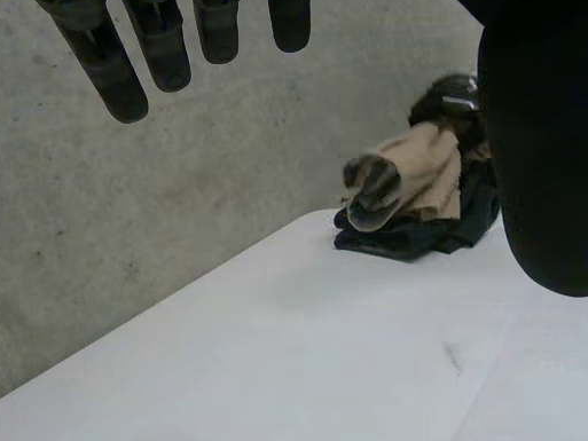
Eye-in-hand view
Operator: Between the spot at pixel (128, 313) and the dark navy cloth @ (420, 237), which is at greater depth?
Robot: the spot at pixel (128, 313)
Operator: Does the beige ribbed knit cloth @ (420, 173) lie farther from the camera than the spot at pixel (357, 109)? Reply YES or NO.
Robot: NO
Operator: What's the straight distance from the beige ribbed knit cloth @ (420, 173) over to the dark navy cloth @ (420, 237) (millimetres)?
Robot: 90 millimetres
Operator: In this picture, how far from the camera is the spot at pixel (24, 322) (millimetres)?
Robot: 610 millimetres
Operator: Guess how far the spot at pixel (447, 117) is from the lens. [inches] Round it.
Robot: 24 inches
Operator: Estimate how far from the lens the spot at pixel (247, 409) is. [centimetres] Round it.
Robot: 41 centimetres
